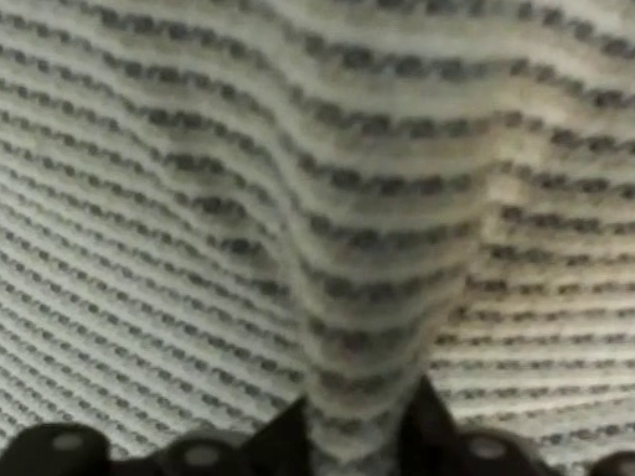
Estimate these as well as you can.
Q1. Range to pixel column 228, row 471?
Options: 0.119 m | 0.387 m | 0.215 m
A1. 0.119 m

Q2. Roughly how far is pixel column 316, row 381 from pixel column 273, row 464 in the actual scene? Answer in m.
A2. 0.019 m

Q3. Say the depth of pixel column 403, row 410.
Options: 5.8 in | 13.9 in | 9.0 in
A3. 5.8 in

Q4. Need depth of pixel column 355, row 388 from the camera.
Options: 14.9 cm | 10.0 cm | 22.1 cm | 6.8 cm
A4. 14.9 cm

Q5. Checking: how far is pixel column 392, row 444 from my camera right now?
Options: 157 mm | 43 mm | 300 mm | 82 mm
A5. 157 mm

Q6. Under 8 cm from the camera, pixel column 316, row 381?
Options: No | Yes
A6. No

